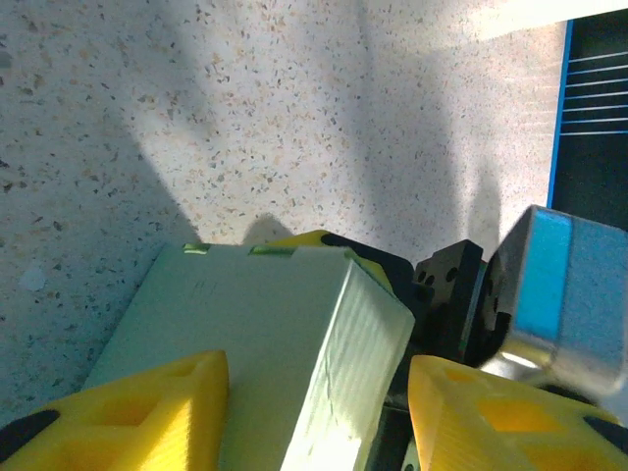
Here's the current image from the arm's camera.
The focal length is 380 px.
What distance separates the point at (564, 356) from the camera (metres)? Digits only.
0.077
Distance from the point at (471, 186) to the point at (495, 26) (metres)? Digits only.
0.156
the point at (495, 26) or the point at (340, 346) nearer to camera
point at (340, 346)
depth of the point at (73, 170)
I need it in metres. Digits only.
0.136
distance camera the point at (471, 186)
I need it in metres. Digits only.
0.379
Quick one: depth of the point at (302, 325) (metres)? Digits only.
0.095
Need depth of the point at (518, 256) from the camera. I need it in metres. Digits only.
0.093
